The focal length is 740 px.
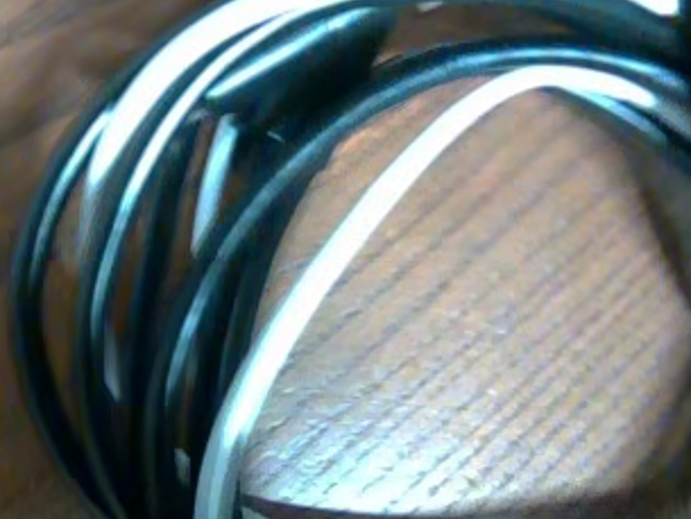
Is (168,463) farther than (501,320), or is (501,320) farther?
(501,320)

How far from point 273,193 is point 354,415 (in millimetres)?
37

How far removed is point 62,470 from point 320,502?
1.55 inches

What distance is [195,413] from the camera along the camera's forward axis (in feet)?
0.320

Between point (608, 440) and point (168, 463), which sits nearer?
point (168, 463)

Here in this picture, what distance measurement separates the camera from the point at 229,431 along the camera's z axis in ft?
0.308

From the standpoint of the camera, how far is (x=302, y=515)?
0.110 meters

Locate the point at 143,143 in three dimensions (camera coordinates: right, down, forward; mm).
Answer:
(-27, -15, 96)

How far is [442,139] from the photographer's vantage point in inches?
4.59

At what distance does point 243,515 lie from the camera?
0.323ft

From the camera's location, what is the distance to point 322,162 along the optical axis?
4.18 inches

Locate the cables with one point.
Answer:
[180,354]

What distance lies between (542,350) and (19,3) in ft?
0.319

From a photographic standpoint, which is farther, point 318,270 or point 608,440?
point 608,440

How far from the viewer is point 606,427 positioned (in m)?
0.131

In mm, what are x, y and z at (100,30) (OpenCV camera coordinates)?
(-36, -33, 105)

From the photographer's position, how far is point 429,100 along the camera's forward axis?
0.122 meters

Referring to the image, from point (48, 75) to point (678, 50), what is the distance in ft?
0.302
